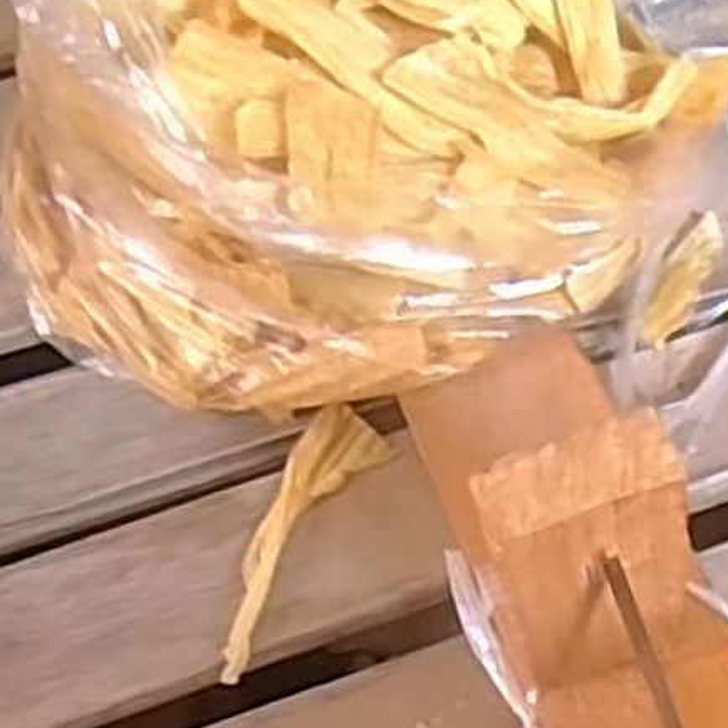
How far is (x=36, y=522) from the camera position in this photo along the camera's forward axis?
1.343ft

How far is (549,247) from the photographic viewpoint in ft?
1.14

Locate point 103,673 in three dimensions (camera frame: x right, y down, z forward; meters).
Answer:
(-0.078, 0.093, 0.372)

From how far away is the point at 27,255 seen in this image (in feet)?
1.41

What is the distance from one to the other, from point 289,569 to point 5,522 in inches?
3.94

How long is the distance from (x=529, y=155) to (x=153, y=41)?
0.382 feet

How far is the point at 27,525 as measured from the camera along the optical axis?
40.9 cm

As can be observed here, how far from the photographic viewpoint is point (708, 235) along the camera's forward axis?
421mm

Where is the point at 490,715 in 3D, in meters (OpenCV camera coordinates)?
(0.037, 0.101, 0.346)

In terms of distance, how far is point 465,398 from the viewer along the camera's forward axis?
0.37 metres

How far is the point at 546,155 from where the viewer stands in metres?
0.36

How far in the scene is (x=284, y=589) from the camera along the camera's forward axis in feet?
1.24

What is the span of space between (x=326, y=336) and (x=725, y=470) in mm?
130

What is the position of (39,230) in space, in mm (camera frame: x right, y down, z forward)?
(-110, -45, 430)

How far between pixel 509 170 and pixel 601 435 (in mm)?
123

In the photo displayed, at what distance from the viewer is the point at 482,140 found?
0.35 meters

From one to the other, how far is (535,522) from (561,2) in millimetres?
216

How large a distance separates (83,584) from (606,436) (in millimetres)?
206
